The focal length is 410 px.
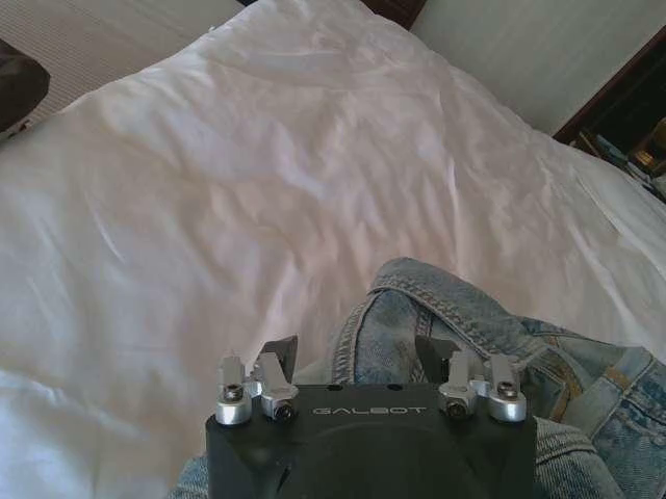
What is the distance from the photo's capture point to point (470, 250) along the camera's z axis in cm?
56.8

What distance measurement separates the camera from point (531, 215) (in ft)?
2.555

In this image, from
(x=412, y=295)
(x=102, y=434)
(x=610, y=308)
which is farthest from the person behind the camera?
(x=610, y=308)

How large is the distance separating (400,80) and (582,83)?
3023mm

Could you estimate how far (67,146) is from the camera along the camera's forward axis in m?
0.309

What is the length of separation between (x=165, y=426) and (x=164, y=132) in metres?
0.277

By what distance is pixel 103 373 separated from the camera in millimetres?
227

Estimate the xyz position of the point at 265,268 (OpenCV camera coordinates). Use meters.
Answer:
(-0.059, 0.012, 0.358)

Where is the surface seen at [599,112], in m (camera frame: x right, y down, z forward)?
(2.052, -1.099, 3.135)

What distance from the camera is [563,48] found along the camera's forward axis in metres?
3.018

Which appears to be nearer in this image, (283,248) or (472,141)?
(283,248)

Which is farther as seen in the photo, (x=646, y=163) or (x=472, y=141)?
(x=646, y=163)

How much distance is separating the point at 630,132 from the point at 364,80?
3216mm

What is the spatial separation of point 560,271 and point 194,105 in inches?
23.51

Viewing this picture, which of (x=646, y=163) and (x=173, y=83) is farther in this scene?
(x=646, y=163)

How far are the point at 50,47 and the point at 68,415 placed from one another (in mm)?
730

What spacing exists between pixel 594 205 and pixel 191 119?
1145 mm

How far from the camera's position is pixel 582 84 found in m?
3.162

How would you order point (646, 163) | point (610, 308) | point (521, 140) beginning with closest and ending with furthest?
point (610, 308) → point (521, 140) → point (646, 163)

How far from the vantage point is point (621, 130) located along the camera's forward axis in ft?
10.206

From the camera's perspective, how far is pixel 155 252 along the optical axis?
0.965 feet

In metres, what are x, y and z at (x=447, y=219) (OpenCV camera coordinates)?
(0.164, -0.051, 0.590)

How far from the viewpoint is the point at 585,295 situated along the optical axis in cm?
65.4
